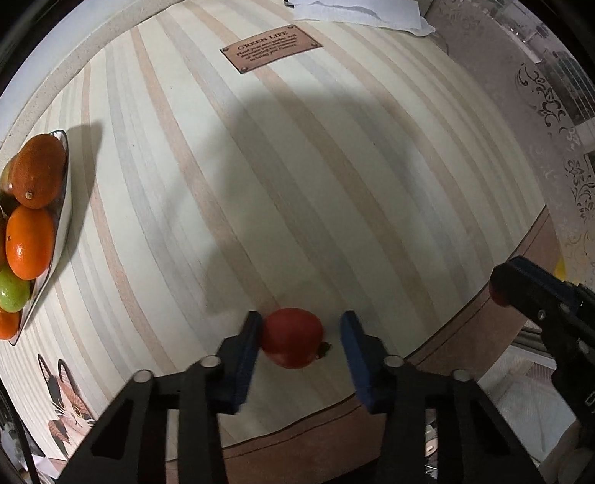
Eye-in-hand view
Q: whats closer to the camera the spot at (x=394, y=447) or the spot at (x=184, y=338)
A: spot at (x=394, y=447)
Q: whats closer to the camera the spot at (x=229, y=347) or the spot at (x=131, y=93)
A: spot at (x=229, y=347)
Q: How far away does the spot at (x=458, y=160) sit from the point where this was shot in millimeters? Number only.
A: 136
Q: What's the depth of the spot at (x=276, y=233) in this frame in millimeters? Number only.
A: 124
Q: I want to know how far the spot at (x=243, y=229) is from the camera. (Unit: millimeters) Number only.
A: 124
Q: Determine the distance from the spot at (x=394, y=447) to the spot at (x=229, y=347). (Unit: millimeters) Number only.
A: 70
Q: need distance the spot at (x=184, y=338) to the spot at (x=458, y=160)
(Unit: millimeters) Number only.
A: 218
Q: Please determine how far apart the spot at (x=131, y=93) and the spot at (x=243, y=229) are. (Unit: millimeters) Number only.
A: 165
